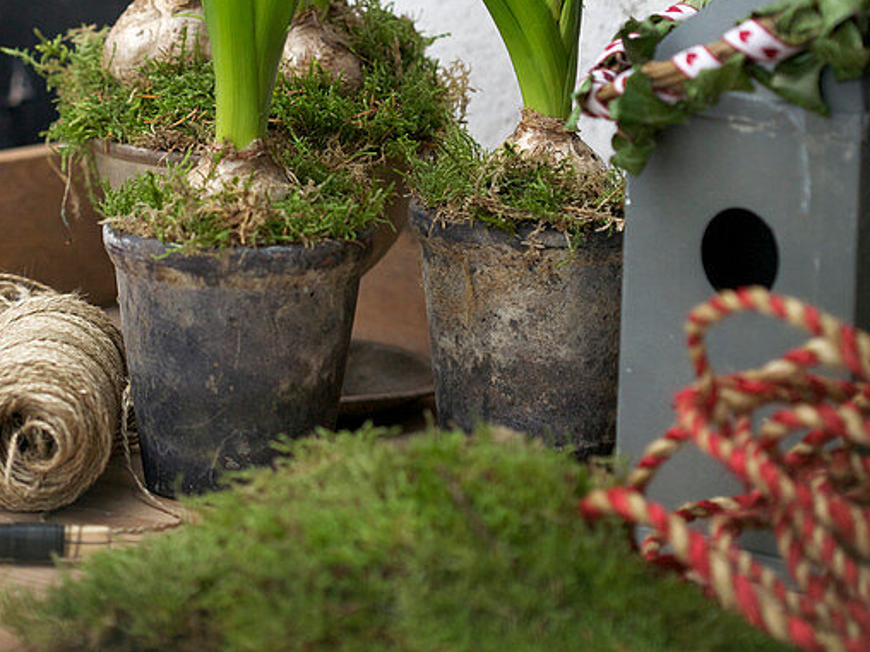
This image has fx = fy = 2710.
Query: Estimate depth: the dark terracotta pot at 230,349. No need to be exact. Answer in a sentence.
Result: The depth is 1058 mm.
Query: Width across the dark terracotta pot at 230,349, please. No need to be exact. Answer in a sentence.
Result: It's about 112 mm across.
Query: What's the straight distance from the dark terracotta pot at 230,349 over to the ball of jute twine at 41,403? No need to be exact. Answer in a sentence.
Result: They're about 76 mm apart.
Query: Tell me the distance from the viewpoint to the ball of jute twine at 41,403. No need to be exact. Answer in a sentence.
Result: That's 1050 mm.
